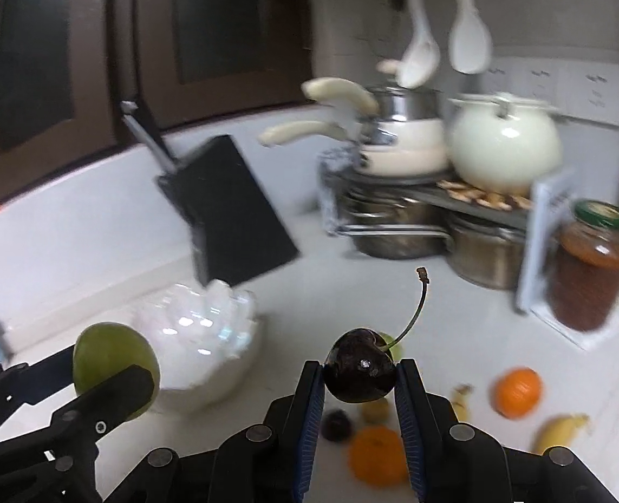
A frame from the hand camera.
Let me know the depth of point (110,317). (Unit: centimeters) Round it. About 50 centimeters.
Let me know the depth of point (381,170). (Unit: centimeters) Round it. About 48 centimeters.
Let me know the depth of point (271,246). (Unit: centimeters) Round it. About 54 centimeters.
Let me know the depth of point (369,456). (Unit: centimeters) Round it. About 20 centimeters.
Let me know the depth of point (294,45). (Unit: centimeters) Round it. About 60 centimeters.
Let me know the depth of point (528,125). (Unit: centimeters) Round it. About 32 centimeters.
